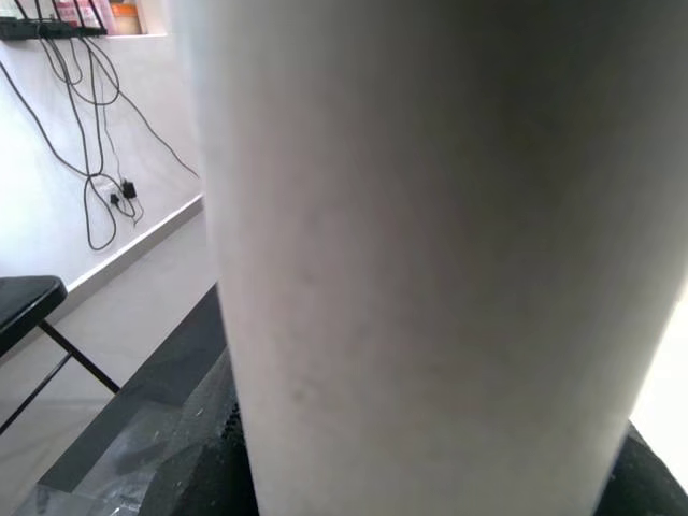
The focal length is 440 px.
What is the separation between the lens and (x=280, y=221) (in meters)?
0.047

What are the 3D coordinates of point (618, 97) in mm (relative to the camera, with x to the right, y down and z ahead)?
(26, -14, 40)

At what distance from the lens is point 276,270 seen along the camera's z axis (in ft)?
0.163

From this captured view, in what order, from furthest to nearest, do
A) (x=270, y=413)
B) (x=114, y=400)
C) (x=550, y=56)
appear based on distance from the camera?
(x=114, y=400) → (x=270, y=413) → (x=550, y=56)

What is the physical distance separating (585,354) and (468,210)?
0.94 inches

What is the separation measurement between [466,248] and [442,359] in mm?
14

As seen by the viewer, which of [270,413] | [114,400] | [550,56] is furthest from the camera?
[114,400]

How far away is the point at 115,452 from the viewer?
18.7cm

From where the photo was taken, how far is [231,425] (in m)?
0.063

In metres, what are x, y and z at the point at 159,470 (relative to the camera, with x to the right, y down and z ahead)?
(-0.025, 0.030, 0.060)

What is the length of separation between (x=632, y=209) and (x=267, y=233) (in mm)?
39

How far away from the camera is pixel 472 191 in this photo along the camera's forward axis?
0.042m

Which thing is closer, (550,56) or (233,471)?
(550,56)

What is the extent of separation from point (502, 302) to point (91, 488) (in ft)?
0.633

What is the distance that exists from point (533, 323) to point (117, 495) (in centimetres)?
18.5

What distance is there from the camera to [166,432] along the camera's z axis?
7.65 inches

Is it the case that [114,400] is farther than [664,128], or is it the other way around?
[114,400]

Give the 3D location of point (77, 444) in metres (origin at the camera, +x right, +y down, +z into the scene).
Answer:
(-0.118, 0.086, 0.192)

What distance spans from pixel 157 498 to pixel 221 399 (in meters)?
0.015

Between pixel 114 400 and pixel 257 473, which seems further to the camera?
pixel 114 400

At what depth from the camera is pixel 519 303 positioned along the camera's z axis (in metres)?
0.047

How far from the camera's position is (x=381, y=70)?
0.129 feet

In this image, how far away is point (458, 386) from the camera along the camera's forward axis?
5.1 centimetres
